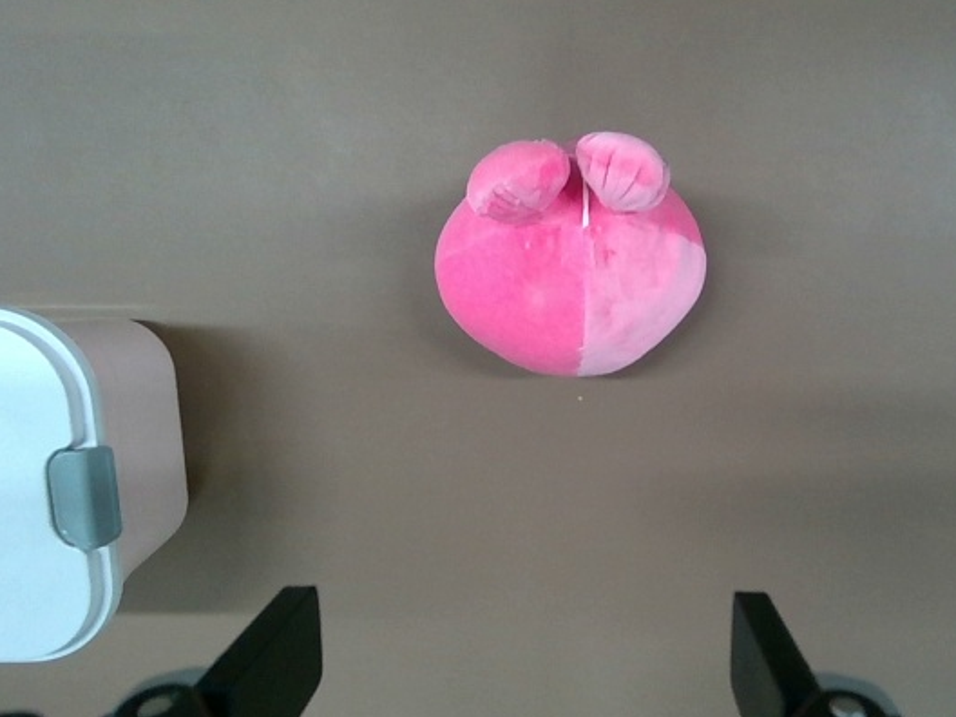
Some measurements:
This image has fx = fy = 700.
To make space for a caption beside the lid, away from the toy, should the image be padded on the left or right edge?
left

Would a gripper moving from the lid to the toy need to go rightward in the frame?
yes

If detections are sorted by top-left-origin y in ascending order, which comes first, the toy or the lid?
the toy

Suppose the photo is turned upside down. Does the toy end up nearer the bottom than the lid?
yes

